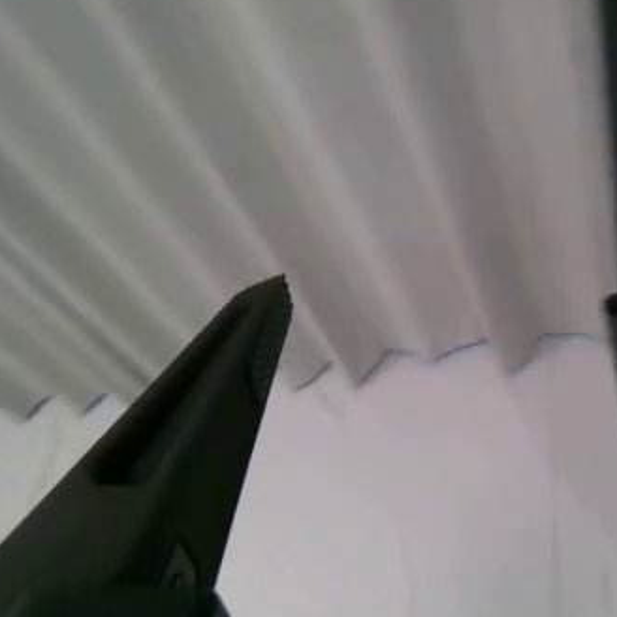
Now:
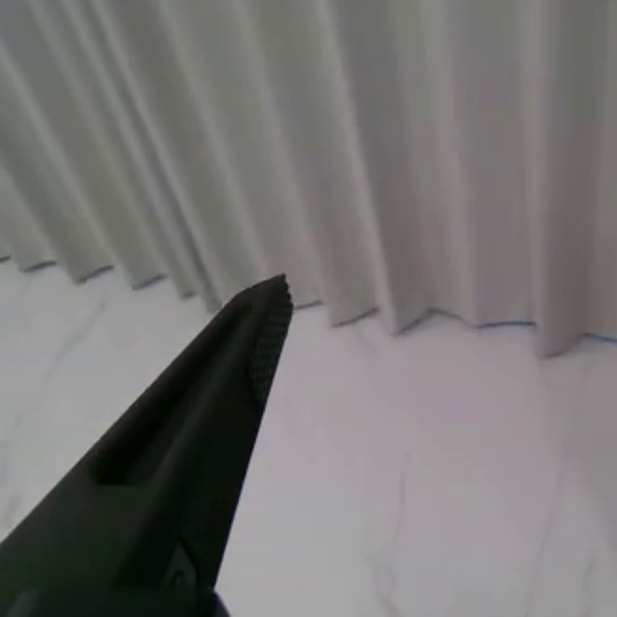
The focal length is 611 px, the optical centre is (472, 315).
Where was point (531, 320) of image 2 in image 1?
[483, 337]
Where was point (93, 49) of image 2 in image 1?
out of view
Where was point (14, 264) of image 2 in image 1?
out of view
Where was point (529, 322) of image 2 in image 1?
[482, 339]
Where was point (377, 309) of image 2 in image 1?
[331, 364]
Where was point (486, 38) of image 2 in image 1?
[346, 88]
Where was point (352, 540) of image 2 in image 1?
out of view
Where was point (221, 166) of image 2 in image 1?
[122, 280]
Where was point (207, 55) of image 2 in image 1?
[65, 179]
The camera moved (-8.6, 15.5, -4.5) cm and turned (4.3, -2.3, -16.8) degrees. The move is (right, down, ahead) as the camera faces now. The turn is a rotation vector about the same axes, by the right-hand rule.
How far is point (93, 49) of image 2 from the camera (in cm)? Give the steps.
Match in image 1: out of view, so can't triangulate
Estimated depth ≈ 126.7 cm
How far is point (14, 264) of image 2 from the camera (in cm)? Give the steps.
Match in image 1: out of view, so can't triangulate
Estimated depth ≈ 192.6 cm
